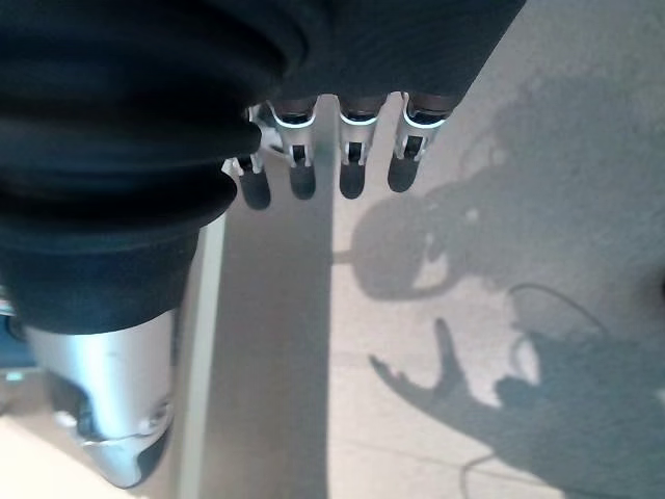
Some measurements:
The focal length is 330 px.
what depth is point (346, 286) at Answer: 404 mm
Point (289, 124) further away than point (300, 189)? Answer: nope
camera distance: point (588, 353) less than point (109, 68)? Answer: nope
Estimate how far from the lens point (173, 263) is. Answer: 70 mm
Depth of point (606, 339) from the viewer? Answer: 269 mm
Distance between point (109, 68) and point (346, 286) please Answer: 368 mm
